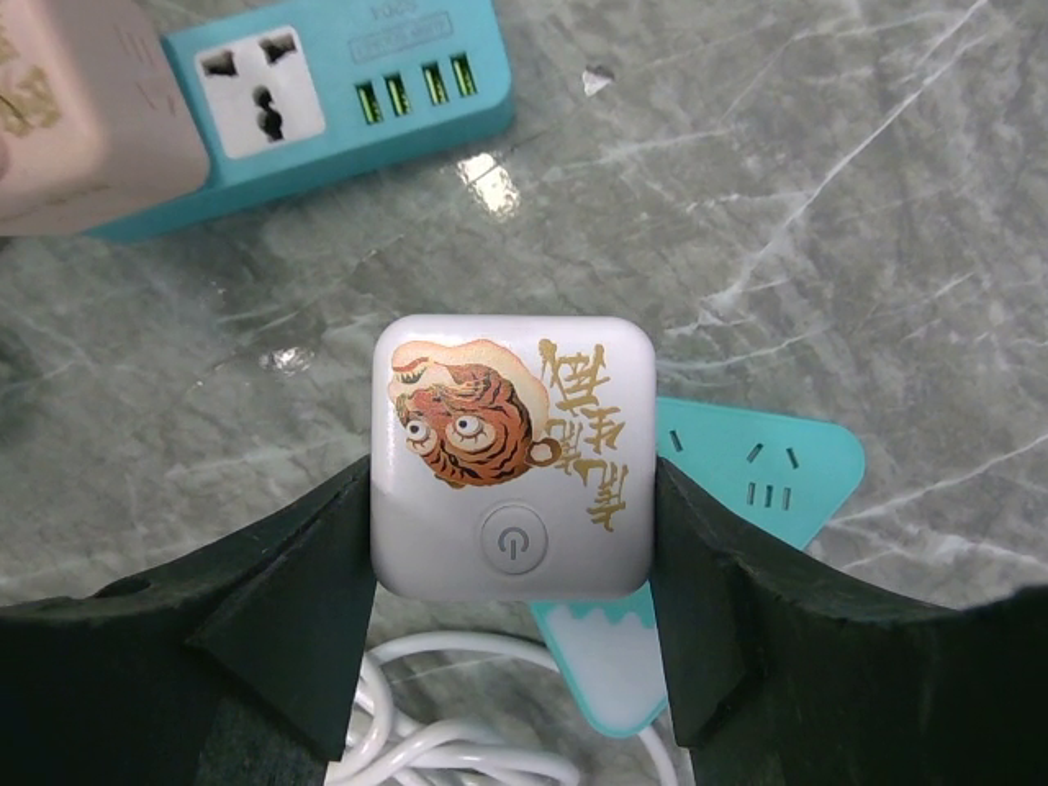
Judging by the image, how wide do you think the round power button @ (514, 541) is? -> It measures about 12 mm.
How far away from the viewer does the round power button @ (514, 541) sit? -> 123 mm, roughly.
